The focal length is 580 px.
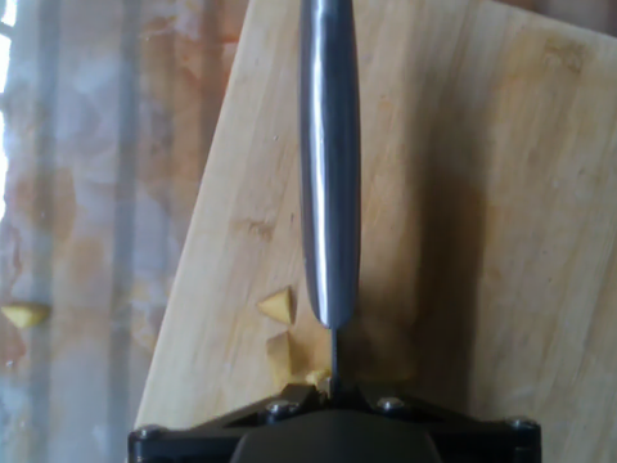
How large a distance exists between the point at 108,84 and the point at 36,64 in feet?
0.118

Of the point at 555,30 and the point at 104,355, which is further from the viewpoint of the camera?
the point at 104,355

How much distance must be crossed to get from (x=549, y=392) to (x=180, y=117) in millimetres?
225

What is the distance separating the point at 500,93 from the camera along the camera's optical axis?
267mm

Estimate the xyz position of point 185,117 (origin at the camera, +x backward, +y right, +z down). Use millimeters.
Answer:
(-292, -61, -56)

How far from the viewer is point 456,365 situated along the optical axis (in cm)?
27.8

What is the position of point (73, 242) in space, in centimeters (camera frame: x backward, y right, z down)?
(-29.9, -11.6, 0.5)

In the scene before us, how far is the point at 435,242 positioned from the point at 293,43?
11.4 cm

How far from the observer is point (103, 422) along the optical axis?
0.304m

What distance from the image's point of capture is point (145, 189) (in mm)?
296

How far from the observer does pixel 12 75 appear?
0.295 metres

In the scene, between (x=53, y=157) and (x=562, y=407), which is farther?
(x=53, y=157)

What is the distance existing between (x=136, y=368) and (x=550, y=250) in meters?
0.213

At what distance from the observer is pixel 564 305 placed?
272 mm

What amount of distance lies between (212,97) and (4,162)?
4.23 inches

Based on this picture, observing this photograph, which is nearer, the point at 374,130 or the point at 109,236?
the point at 374,130

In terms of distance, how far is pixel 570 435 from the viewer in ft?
0.909

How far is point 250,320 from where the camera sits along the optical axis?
280 mm

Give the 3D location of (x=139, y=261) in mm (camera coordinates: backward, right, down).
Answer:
(-298, -84, 15)

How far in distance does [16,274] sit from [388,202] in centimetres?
18.9

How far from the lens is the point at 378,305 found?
0.278 meters
